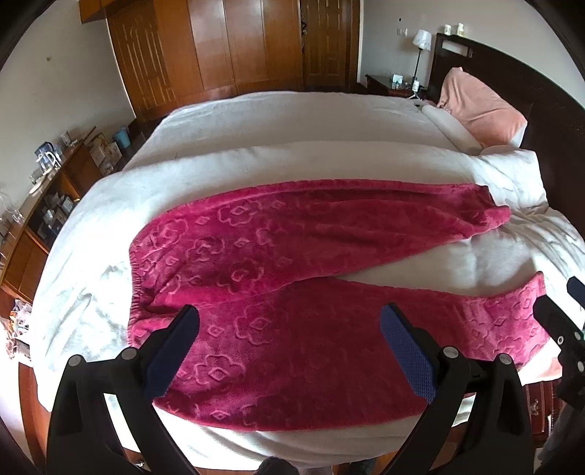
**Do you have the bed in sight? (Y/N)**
Y

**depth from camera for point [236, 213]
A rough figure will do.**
47 cm

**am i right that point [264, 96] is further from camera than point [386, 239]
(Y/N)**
Y

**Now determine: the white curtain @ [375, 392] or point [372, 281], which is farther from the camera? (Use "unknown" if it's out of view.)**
unknown

